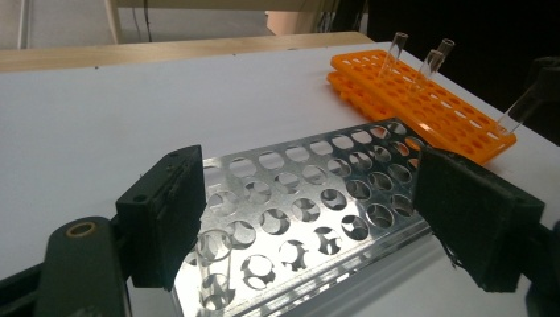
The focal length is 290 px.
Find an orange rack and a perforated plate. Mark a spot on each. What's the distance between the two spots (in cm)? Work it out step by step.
Orange rack: pixel (456, 128), depth: about 34.9 cm
Perforated plate: pixel (308, 194), depth: about 19.4 cm
Gap across the image: about 20.6 cm
Depth gap = 34.9 - 19.4 = 15.5 cm
Distance = sqrt(gap across the image^2 + depth gap^2) = sqrt(20.6^2 + 15.5^2) = 25.8 cm
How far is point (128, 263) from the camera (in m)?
0.066
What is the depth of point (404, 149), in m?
0.253
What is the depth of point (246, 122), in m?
0.355
